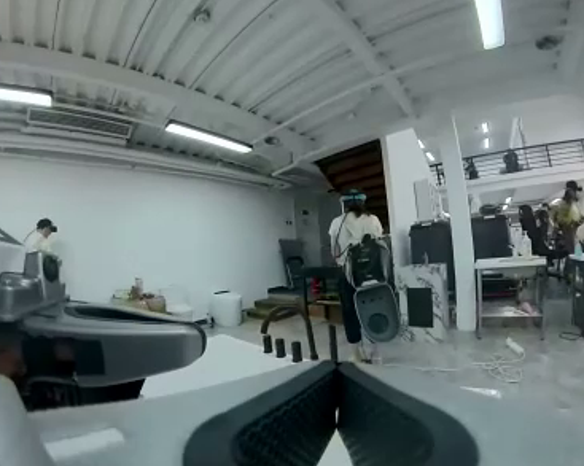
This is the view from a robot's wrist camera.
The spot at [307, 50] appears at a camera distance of 1934 millimetres.
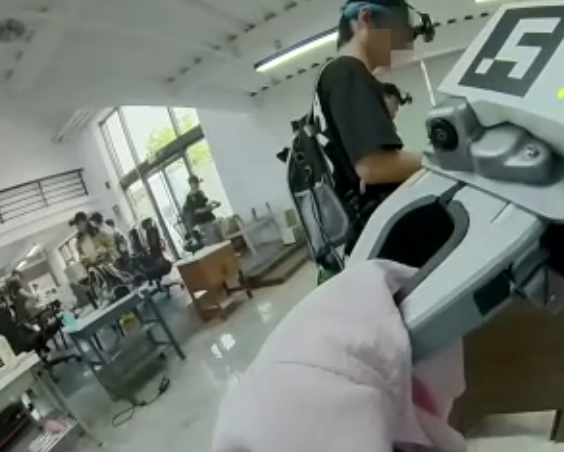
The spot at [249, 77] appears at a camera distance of 4348 millimetres.
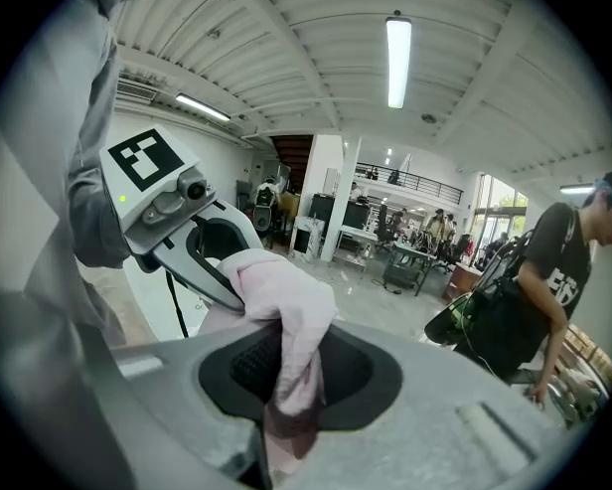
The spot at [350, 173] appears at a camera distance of 2623 millimetres.
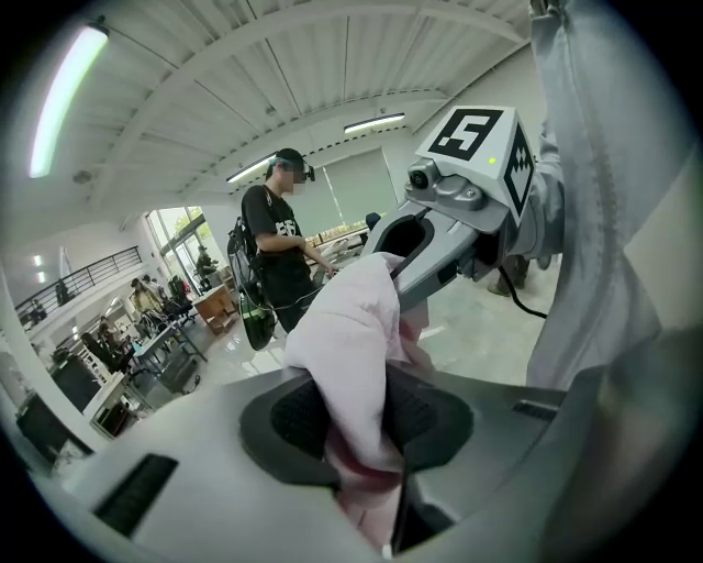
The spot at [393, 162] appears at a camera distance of 3912 millimetres.
